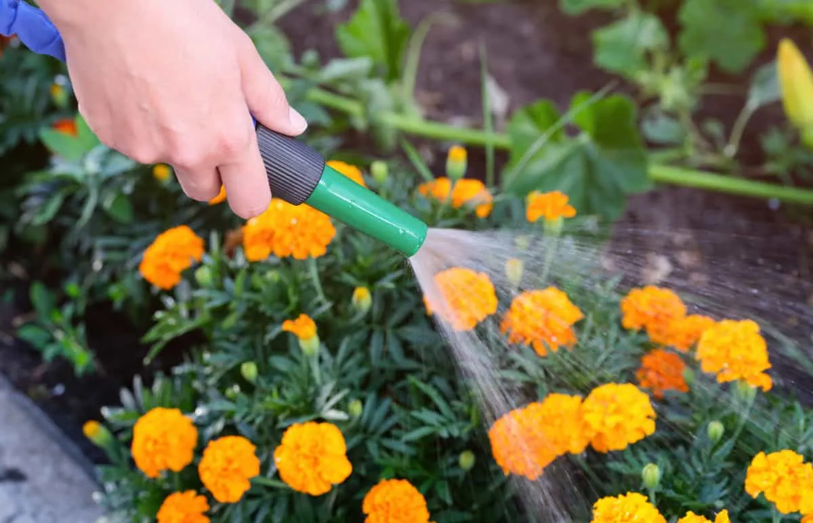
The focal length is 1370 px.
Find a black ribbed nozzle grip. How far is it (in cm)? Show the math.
Position in the image: (288, 165)
Opposite edges: (260, 124), (309, 196)
Size in pixels = √((309 - 260)² + (196 - 124)²) = 87 px
Physical size ≈ 4.8 cm
Depth = focal length · physical size / size in pixels = 1370 · 4.8 / 87 = 75.6 cm
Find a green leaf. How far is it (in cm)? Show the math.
Position in the image: (580, 156)
Opposite edges: (512, 148), (645, 161)
Size in pixels = √((645 - 512)² + (161 - 148)²) = 134 px
Physical size ≈ 11.9 cm
Depth = focal length · physical size / size in pixels = 1370 · 11.9 / 134 = 121.7 cm
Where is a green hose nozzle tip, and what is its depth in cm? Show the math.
Position in the image: (367, 212)
Opposite edges: (317, 185), (423, 243)
Size in pixels = √((423 - 317)² + (243 - 185)²) = 121 px
Physical size ≈ 7.0 cm
Depth = focal length · physical size / size in pixels = 1370 · 7.0 / 121 = 79.3 cm
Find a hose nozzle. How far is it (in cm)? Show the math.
Position in the image: (335, 194)
Opposite edges: (257, 140), (423, 244)
Size in pixels = √((423 - 257)² + (244 - 140)²) = 196 px
Physical size ≈ 11.1 cm
Depth = focal length · physical size / size in pixels = 1370 · 11.1 / 196 = 77.6 cm
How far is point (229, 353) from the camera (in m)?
0.962
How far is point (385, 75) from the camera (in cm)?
137.5
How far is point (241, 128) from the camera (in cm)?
70.2
